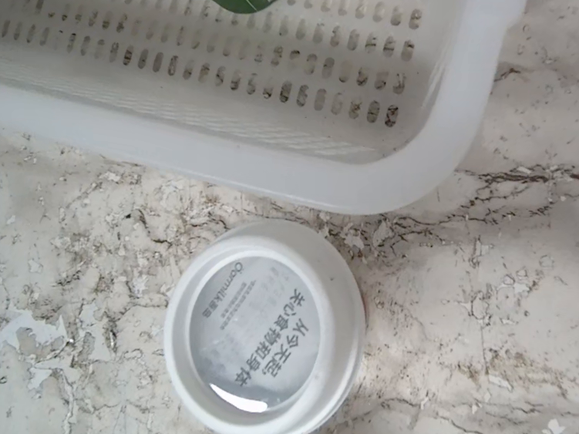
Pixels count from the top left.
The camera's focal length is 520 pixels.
<question>Looking at this photo, what's the depth of the surface at column 264, row 350? A rough figure will do.</question>
<answer>Approximately 0.19 metres.</answer>
<question>How far is the surface at column 535, row 279 to the surface at column 250, row 161? A rough figure will do.</question>
<answer>I get 0.14 metres.</answer>
<question>Say the depth of the surface at column 476, row 260. A rough figure will do.</question>
<answer>Depth: 0.23 metres.</answer>
